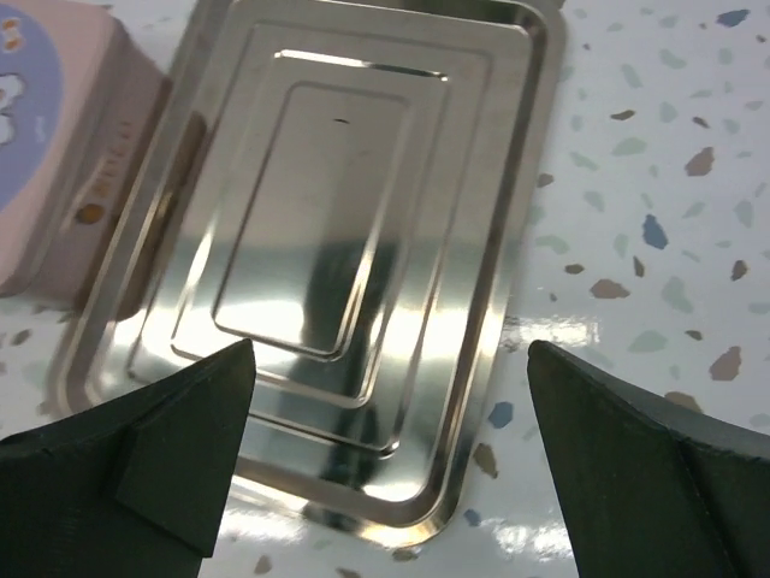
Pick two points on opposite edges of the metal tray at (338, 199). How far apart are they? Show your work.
True size ≈ 25.8 cm
Edges: (137, 183), (511, 285)
Size in pixels = √((511 - 137)² + (285 - 183)²) = 388 px
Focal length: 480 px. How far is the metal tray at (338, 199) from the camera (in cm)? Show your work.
Distance from the camera = focal length · true size / size in pixels = 480 · 25.8 / 388 = 31.9 cm
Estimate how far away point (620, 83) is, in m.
0.295
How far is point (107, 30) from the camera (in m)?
0.276
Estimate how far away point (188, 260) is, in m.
0.305
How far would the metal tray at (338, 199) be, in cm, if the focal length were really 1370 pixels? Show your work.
Distance from the camera = focal length · true size / size in pixels = 1370 · 25.8 / 388 = 91.1 cm
